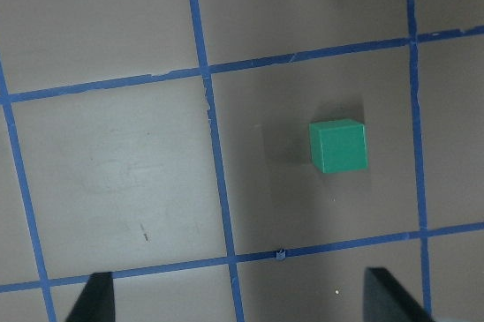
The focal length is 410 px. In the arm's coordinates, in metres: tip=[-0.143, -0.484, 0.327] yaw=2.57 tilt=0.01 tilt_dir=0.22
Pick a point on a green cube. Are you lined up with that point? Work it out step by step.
Green cube: pixel (339, 150)
Where the gripper would land: (217, 147)
Offset right in the picture ≈ 0.130 m
Offset up in the picture ≈ 0.003 m
Picture right, in the arm's axes = (cos(yaw), sin(yaw)) = (cos(2.57), sin(2.57)) = (-0.841, 0.541)
Picture up, in the arm's axes = (-sin(yaw), cos(yaw)) = (-0.541, -0.841)
Move = offset right * picture right + offset up * picture up = 0.130 * (-0.841, 0.541) + 0.003 * (-0.541, -0.841) = (-0.111, 0.068) m
Target = tip + move = (-0.143, -0.484) + (-0.111, 0.068) = (-0.254, -0.416) m
Length of the move = sqrt((-0.111)^2 + 0.068^2) = 0.130 m
Lined up (within 0.02 m)? 0.130 >= 0.02, so no
